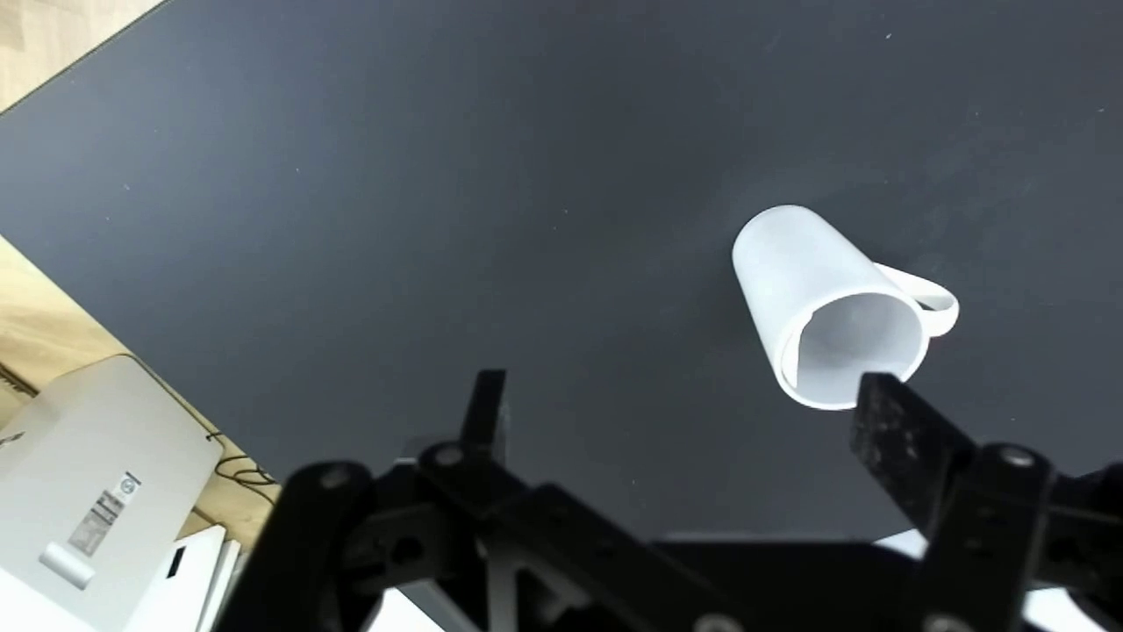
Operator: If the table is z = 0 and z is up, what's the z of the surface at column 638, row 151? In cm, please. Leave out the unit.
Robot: 0.0
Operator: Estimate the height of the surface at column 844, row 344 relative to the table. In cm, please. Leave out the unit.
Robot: 7.8
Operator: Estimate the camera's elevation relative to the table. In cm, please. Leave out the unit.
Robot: 41.7
